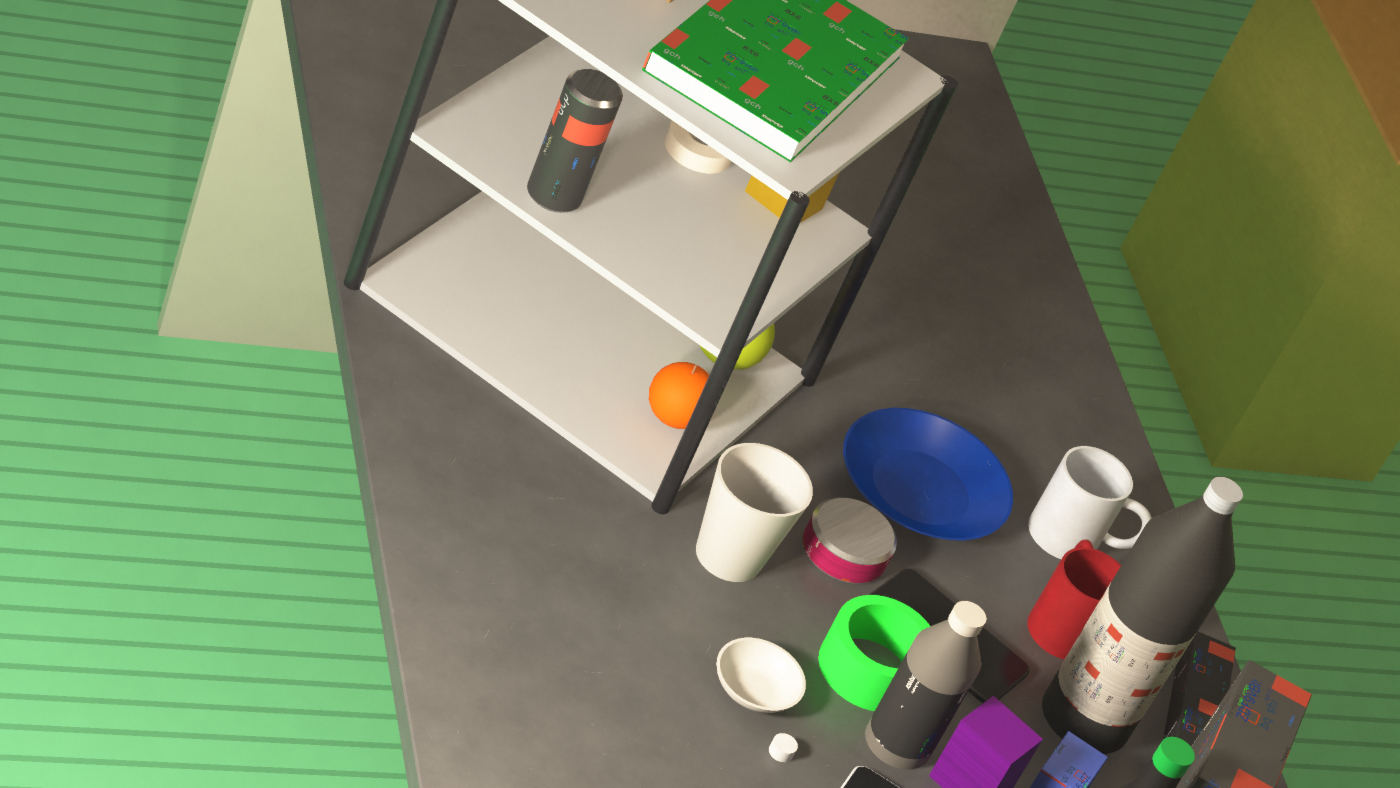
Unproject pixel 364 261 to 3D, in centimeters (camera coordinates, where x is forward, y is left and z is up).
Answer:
(297.4, 32.0, 12.6)

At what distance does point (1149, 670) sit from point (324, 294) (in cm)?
133.5

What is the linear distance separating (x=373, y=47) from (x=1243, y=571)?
145.3cm

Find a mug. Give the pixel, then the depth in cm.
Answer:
[1070,598], 290.2 cm

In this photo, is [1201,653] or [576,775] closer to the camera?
[576,775]

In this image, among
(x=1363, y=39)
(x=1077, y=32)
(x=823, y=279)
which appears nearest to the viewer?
(x=823, y=279)

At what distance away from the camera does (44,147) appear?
3.923 m

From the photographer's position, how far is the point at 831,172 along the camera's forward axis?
106.61 inches

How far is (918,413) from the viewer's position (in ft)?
10.171

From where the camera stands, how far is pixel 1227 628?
399.0 cm

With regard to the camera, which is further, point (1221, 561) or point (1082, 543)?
point (1082, 543)

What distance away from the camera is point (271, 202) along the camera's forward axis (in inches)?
142.90

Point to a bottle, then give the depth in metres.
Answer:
(1145, 620), 2.755 metres

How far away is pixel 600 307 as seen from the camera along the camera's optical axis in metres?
3.083

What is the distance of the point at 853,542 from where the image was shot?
2.916 metres

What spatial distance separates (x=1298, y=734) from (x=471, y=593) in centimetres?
149.5

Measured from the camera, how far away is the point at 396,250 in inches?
119.92

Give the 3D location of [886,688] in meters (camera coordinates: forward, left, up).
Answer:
(2.795, -0.167, -0.264)

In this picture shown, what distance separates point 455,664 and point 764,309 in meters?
0.442
